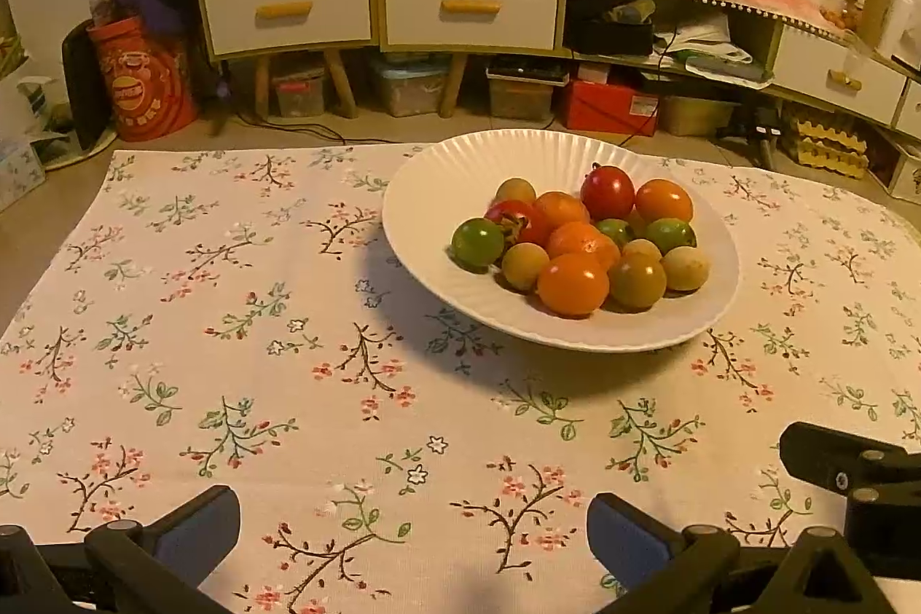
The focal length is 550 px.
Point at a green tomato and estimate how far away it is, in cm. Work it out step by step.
Location: (476, 244)
Endpoints: (469, 268), (486, 219)
Apparent size = √((486 − 469)² + (268 − 219)²) = 52 px
Real size ≈ 2.7 cm
Distance from the camera = focal length × real size / apparent size = 550 × 2.7 / 52 = 28.6 cm
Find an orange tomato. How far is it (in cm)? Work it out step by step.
Location: (573, 287)
Endpoints: (556, 258), (590, 313)
Apparent size = √((590 − 556)² + (313 − 258)²) = 65 px
Real size ≈ 3.2 cm
Distance from the camera = focal length × real size / apparent size = 550 × 3.2 / 65 = 27.1 cm
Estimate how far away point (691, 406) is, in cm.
25.2
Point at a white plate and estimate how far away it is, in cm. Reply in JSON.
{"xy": [448, 185], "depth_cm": 33.1}
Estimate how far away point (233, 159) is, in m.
0.418
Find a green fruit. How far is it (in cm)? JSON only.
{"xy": [667, 234], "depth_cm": 27.8}
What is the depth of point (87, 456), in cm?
24.3
